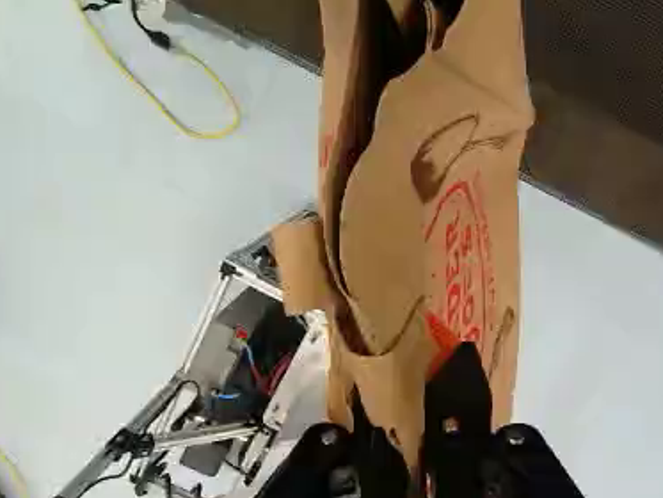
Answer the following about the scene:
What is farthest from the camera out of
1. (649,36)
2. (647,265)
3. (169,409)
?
(647,265)

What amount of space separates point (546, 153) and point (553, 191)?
51 millimetres

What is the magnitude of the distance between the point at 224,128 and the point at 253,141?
0.08 meters

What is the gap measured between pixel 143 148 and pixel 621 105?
1.25 metres

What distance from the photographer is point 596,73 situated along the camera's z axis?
0.47m

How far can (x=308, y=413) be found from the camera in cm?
64.1

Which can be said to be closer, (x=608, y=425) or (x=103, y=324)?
(x=608, y=425)

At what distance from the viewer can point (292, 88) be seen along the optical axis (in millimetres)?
1208

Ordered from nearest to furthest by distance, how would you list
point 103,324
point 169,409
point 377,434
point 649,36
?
1. point 377,434
2. point 649,36
3. point 169,409
4. point 103,324

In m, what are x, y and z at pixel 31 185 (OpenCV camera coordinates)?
(-0.868, -0.186, 1.447)

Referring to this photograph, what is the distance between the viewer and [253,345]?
88.1 centimetres

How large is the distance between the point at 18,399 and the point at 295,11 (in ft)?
5.83

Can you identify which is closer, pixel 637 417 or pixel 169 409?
pixel 169 409

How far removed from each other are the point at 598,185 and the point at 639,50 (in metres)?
0.17

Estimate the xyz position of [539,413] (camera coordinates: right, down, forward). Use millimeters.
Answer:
(704, 564, 1333)

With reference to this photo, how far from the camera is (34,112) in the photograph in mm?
1373

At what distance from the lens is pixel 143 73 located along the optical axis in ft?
4.19

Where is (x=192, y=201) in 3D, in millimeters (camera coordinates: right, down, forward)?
(-398, -140, 1367)

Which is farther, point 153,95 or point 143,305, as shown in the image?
point 143,305

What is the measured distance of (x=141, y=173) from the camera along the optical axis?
1.37 meters

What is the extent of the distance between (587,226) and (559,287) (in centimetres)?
21.0

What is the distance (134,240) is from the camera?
1.44m

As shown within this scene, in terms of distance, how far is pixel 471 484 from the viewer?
0.10 meters
